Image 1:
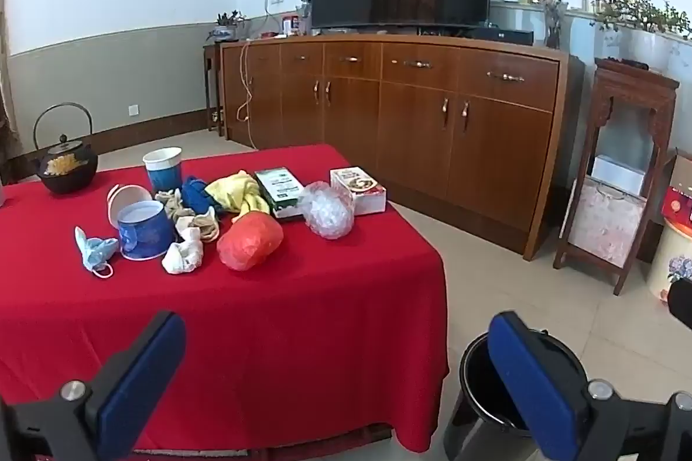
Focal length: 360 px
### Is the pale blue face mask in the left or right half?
Left.

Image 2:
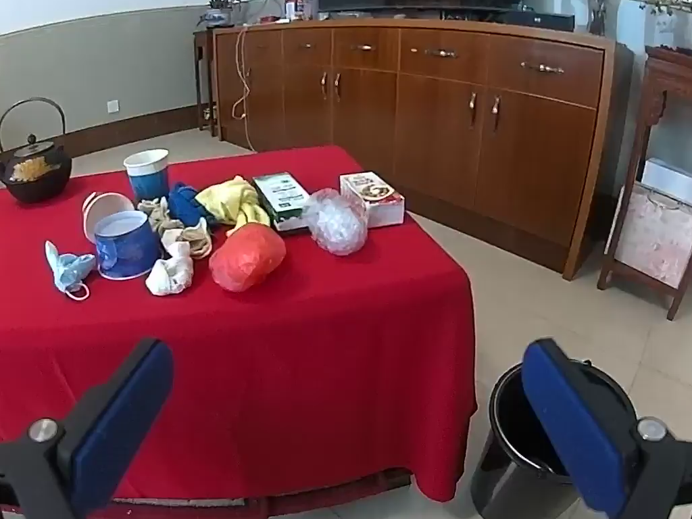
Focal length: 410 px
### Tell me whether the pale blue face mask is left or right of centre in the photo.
Left.

